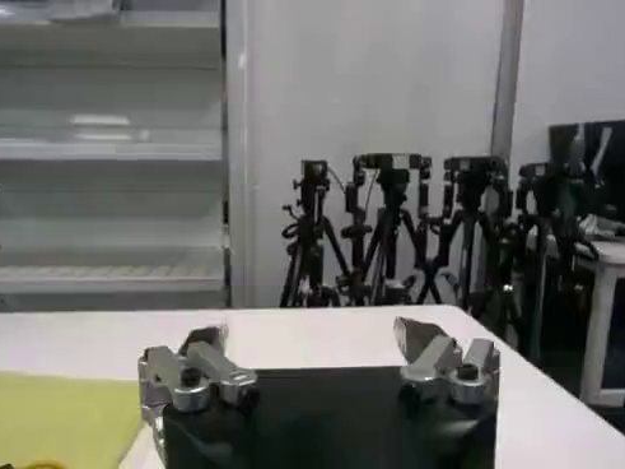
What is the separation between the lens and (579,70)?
1.82 meters

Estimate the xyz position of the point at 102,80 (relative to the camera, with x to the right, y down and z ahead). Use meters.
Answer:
(-0.745, -0.542, 1.482)

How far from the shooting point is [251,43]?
164.2 centimetres

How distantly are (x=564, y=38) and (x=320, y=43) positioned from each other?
40.86 inches

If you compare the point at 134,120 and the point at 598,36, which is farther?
the point at 598,36

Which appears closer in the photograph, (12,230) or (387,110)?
(12,230)

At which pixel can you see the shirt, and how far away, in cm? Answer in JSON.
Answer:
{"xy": [9, 419], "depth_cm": 42.4}

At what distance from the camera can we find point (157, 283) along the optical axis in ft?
3.78

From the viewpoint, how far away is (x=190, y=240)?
1.55m

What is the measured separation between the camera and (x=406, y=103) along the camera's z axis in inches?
69.49

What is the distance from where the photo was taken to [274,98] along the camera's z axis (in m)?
1.69

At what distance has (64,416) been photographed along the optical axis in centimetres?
43.5

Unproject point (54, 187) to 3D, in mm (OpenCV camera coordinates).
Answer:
(-918, -164, 1474)

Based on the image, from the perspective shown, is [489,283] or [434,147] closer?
[489,283]

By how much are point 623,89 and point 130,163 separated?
206.8 cm

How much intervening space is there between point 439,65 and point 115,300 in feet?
5.13

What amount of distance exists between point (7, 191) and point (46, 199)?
13.4 cm

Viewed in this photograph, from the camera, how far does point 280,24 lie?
5.412ft
